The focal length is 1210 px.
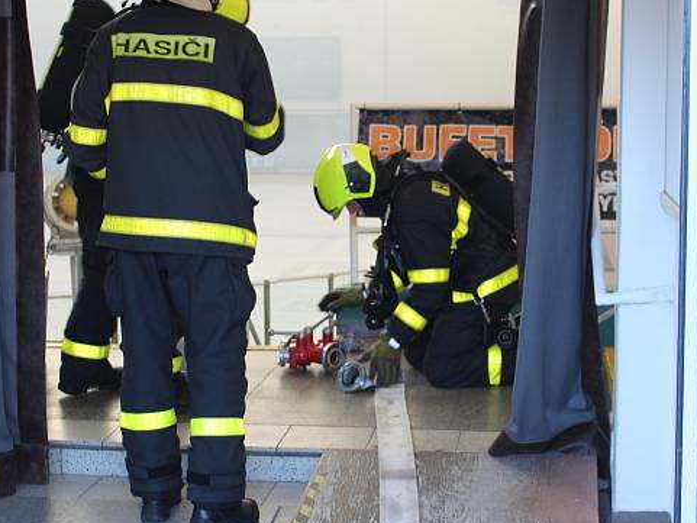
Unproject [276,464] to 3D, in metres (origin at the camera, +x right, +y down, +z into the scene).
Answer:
(-0.29, 0.82, 4.88)

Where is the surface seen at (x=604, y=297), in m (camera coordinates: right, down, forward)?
(0.85, 0.12, 3.99)

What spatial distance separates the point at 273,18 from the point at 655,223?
4.60 meters

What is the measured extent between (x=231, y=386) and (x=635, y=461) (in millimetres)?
1443

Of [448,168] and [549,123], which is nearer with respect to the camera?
[549,123]

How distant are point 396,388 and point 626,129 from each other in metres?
2.00

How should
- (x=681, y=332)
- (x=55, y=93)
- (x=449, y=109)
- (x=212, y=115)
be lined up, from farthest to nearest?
1. (x=449, y=109)
2. (x=55, y=93)
3. (x=212, y=115)
4. (x=681, y=332)

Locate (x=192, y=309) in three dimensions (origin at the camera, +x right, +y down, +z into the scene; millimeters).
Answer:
(-528, 161, 4088)

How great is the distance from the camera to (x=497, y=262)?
5688mm

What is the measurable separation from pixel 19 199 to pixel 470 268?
6.99 feet

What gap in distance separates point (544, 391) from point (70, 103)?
8.00 ft

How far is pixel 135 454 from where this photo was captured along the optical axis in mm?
4244

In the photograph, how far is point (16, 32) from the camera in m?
4.67

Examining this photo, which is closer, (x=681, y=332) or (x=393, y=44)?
(x=681, y=332)

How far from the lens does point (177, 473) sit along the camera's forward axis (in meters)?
4.36

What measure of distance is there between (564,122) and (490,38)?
4.16 m

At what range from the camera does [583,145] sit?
4.08 m

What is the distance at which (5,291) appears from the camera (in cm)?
466

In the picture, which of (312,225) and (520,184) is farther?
(312,225)

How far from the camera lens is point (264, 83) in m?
4.12

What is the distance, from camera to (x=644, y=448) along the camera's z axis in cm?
425

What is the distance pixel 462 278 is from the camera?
5729mm

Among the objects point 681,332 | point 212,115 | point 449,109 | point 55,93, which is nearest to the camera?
point 681,332
